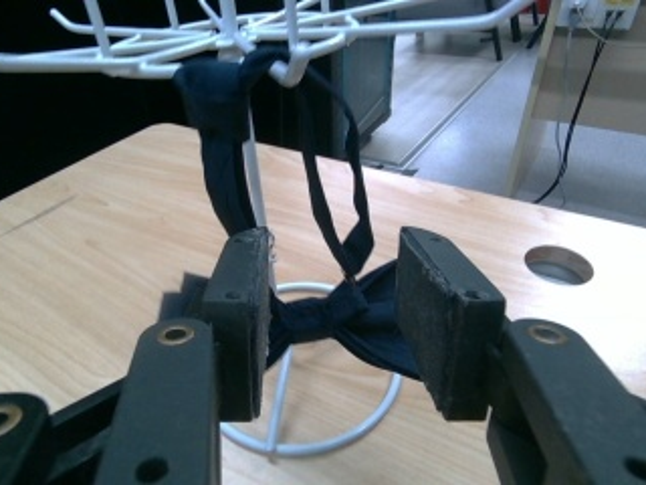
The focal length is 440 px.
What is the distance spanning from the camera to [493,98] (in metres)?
2.35

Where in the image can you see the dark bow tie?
(328, 312)

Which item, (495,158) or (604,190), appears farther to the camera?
(495,158)

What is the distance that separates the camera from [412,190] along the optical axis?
0.46m

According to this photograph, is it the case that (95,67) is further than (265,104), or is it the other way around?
(265,104)

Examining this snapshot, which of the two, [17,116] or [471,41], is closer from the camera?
[17,116]

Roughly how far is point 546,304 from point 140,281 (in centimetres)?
31.8

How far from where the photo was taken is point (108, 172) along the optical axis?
0.52 meters

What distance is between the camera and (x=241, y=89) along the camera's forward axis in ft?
0.38

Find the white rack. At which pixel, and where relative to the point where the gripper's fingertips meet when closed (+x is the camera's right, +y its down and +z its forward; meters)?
[176,39], offset (-0.059, -0.085, 0.053)

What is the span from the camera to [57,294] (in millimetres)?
352

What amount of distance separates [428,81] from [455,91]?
0.23 m

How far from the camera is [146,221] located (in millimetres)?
433

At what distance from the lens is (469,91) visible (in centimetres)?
244.3

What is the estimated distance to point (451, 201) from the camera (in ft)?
1.45

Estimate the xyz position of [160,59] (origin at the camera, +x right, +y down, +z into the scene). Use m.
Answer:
(-0.054, -0.060, 0.142)

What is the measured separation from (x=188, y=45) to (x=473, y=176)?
168.3cm

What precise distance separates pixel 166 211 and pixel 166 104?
3.186 feet

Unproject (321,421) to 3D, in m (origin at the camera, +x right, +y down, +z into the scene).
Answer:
(-0.001, 0.105, 0.259)
